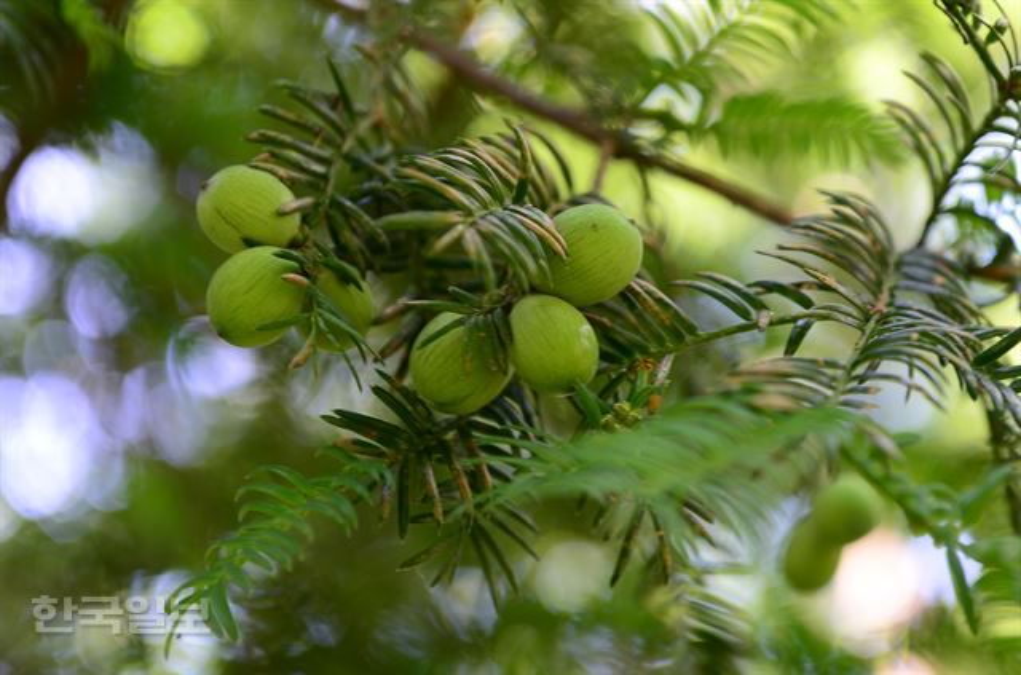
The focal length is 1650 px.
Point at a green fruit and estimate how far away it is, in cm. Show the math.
Pixel: (246, 209)
Endpoints: (198, 198), (300, 222)
Span in the image = √((300 − 198)² + (222 − 198)²) = 105 px
Actual span ≈ 2.5 cm
Distance from the camera = focal length × actual span ÷ span in the image = 1650 × 2.5 ÷ 105 = 39.3 cm
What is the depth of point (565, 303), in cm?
36.9
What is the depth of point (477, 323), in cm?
37.3
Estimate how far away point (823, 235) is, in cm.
44.1
